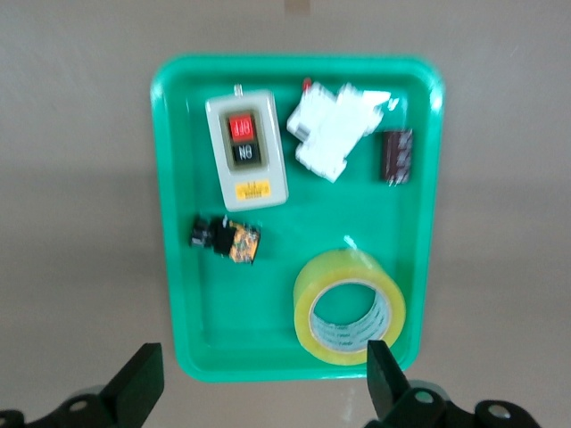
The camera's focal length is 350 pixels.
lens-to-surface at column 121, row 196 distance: 0.350 meters
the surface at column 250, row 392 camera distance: 0.416 meters
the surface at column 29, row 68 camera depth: 0.317 meters
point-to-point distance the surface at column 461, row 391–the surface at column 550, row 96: 0.351 meters
